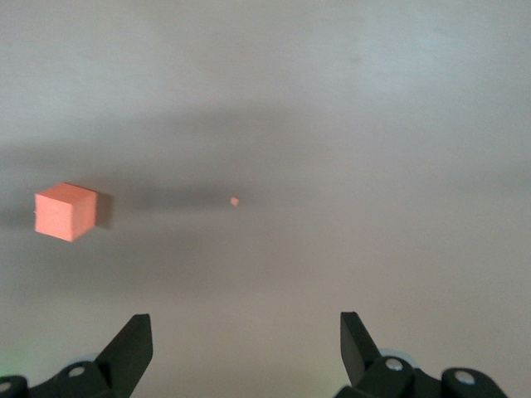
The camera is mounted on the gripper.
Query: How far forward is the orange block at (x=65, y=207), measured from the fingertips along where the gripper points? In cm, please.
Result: 31.5
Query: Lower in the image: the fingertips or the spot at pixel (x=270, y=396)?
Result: the spot at pixel (x=270, y=396)
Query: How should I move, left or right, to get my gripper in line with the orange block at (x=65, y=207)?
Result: left
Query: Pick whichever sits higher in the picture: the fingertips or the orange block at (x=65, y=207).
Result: the orange block at (x=65, y=207)
